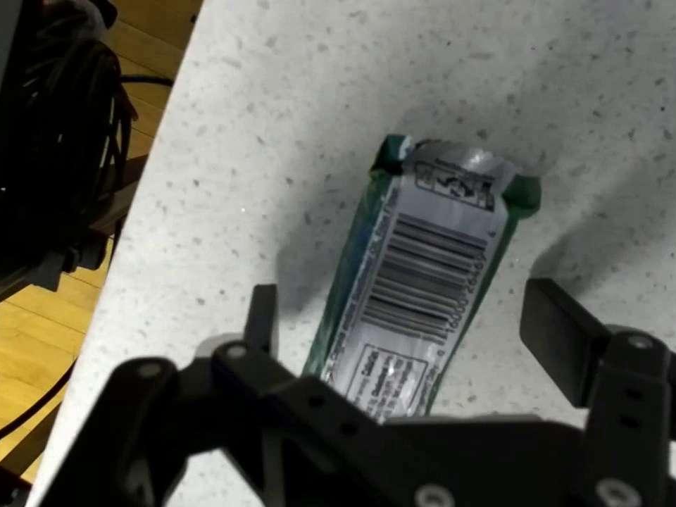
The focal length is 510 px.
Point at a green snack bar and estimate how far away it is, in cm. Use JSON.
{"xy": [450, 196], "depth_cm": 13.6}
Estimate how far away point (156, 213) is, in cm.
16.3
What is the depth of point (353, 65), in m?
0.149
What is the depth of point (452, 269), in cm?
13.8
